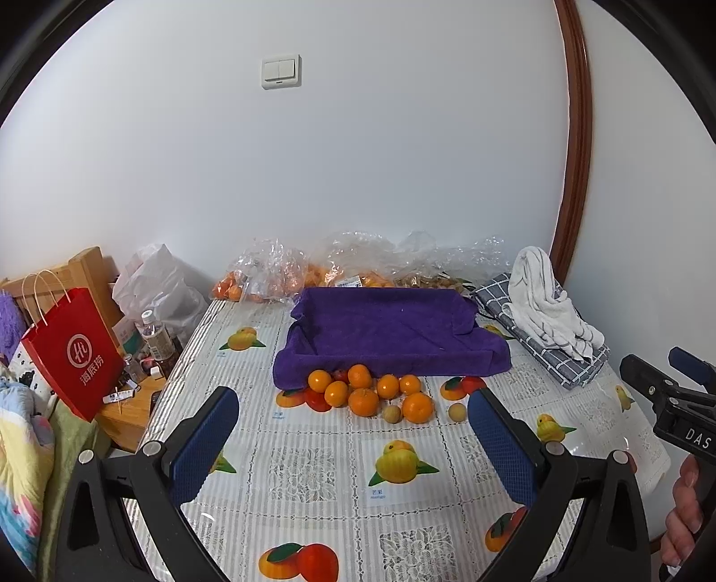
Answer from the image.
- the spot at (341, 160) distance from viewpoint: 21.9 inches
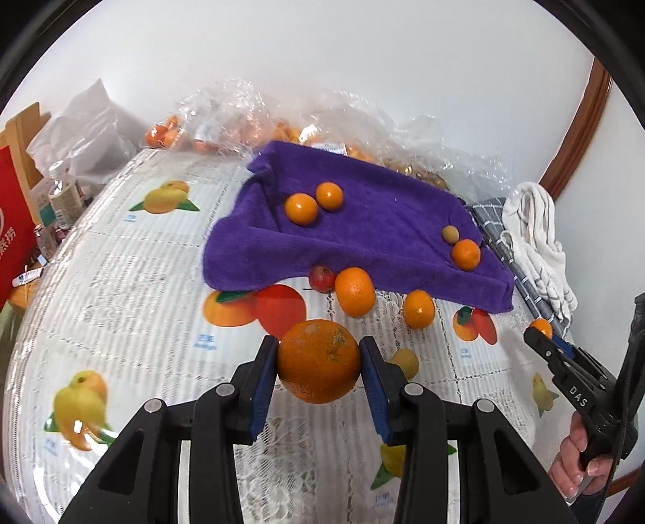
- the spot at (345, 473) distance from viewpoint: 5.0 inches
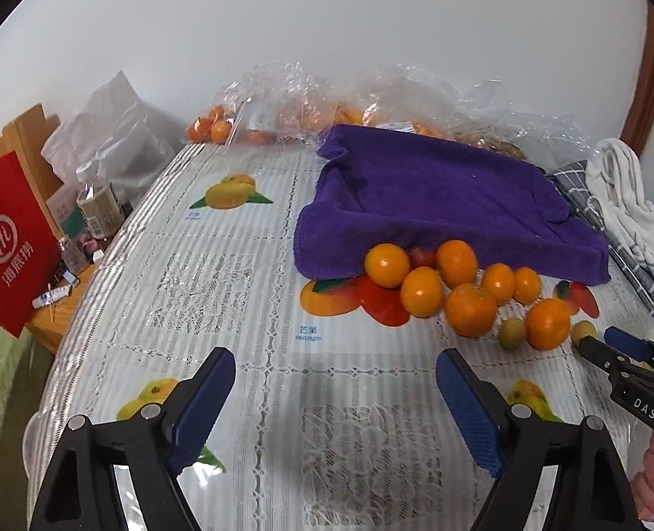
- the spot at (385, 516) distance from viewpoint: 4.3 inches
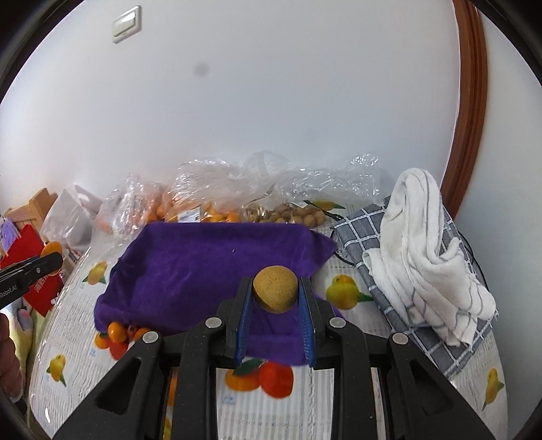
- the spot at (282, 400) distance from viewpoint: 7.2 inches
